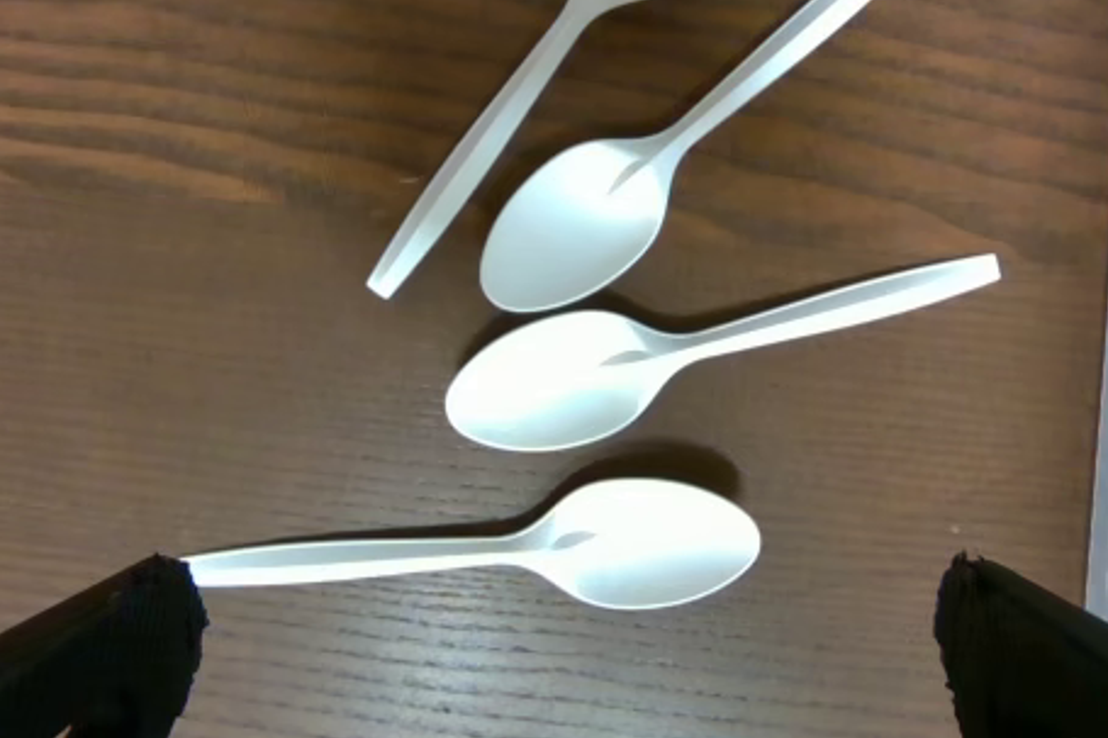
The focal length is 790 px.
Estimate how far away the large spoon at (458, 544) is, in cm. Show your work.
True size ~ 13.9 cm
Edges: (273, 544), (758, 544)
Size in the image = 758 - 273 = 485 px
Depth = focal length * true size / size in the image = 790 * 13.9 / 485 = 22.6 cm
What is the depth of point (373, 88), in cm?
23.0
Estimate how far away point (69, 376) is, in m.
0.228
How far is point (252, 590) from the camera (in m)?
0.231
